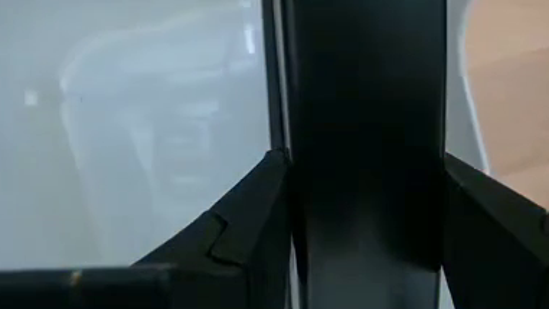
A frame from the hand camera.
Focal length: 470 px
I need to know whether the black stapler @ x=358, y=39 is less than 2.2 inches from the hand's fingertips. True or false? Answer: true
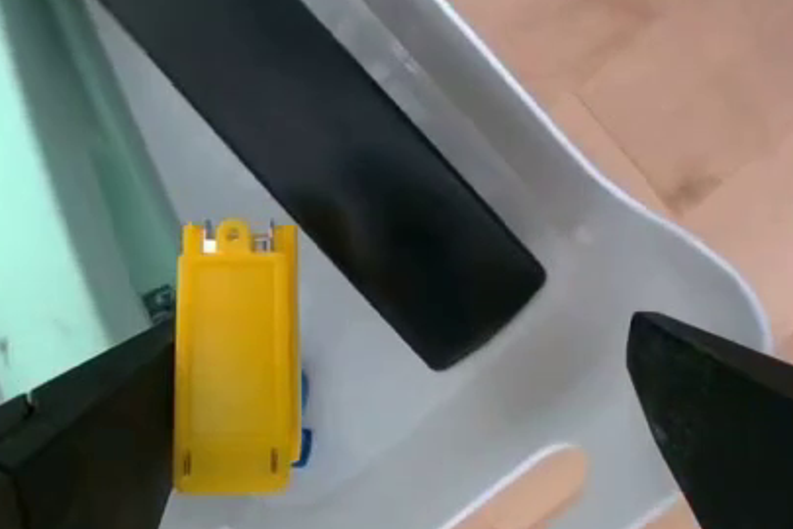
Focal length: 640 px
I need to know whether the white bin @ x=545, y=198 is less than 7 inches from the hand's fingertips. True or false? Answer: true
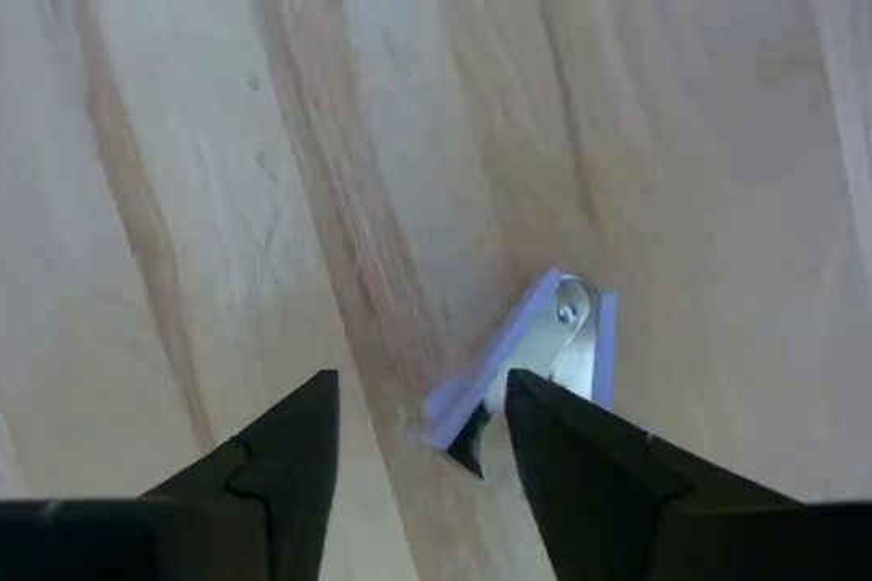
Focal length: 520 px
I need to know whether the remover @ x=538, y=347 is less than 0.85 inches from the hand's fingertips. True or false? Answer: false
